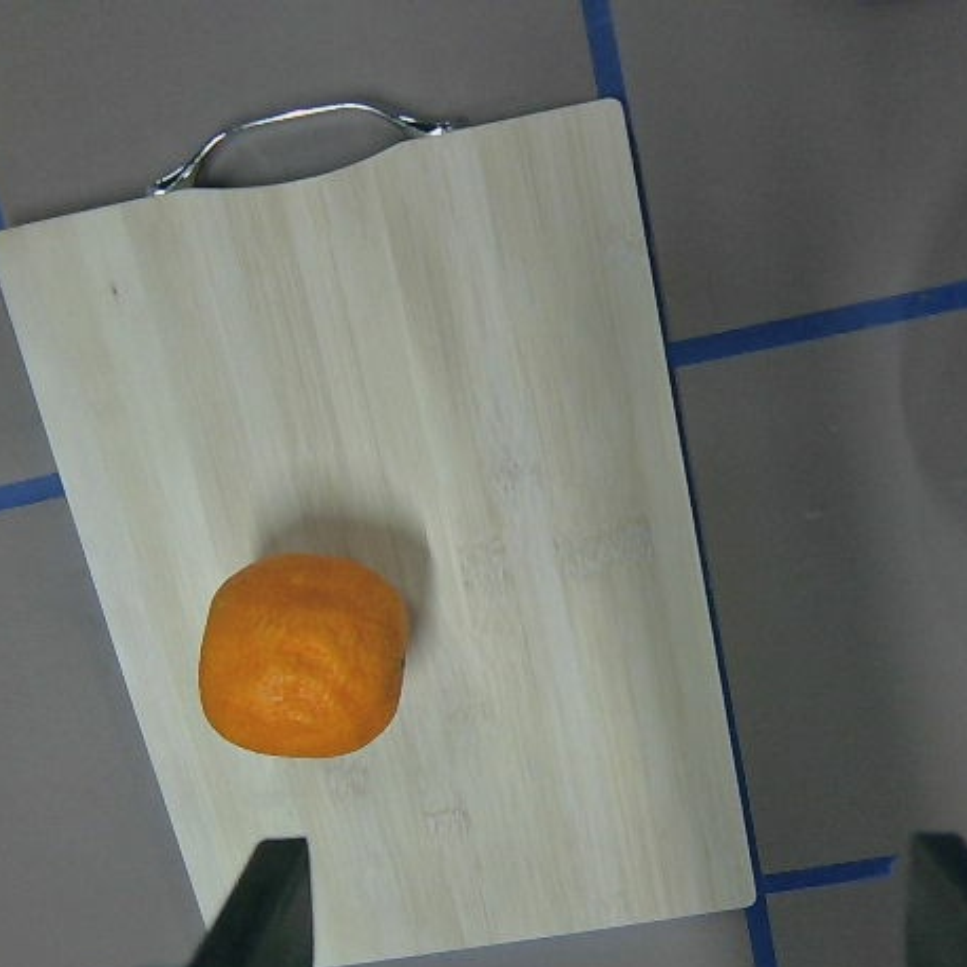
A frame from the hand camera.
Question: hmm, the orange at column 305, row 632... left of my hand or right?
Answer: Left.

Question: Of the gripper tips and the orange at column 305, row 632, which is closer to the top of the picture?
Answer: The orange at column 305, row 632.

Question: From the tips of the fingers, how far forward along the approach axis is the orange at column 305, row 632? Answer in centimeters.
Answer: 16.9 cm.

